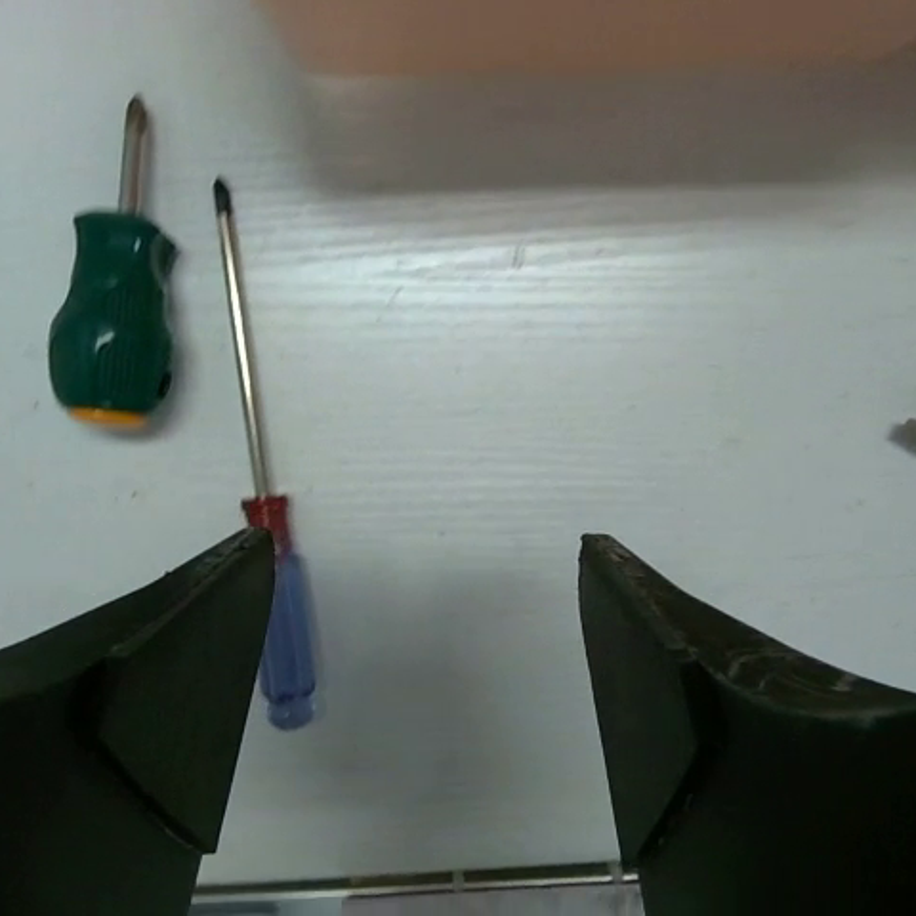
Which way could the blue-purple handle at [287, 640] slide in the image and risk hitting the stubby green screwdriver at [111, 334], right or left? Left.
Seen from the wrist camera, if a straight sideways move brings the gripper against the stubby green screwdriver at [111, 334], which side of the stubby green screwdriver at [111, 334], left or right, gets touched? Right.
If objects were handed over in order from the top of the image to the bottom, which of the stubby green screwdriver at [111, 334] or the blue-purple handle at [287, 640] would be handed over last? The blue-purple handle.
